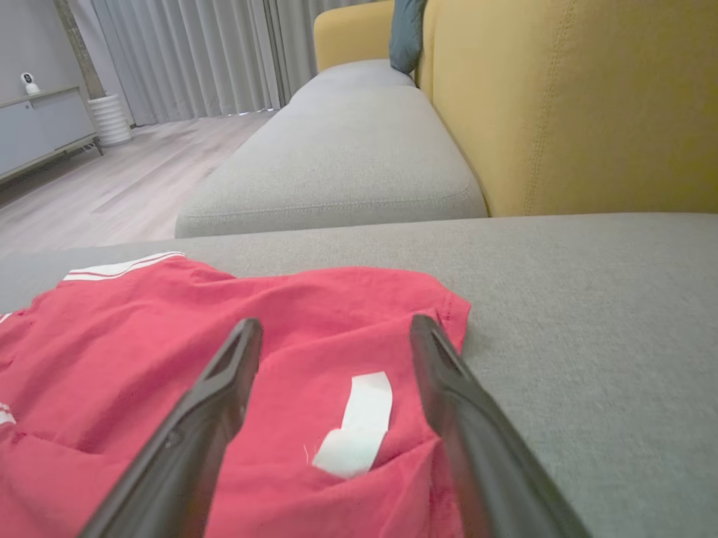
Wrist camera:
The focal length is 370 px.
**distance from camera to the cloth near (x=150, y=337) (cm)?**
28.4 cm

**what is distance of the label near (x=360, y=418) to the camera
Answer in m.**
0.193 m

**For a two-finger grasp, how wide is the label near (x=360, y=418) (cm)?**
2.4 cm

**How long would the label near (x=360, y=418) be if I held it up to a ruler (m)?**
0.061 m

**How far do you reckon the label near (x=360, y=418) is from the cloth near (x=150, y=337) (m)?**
0.183 m

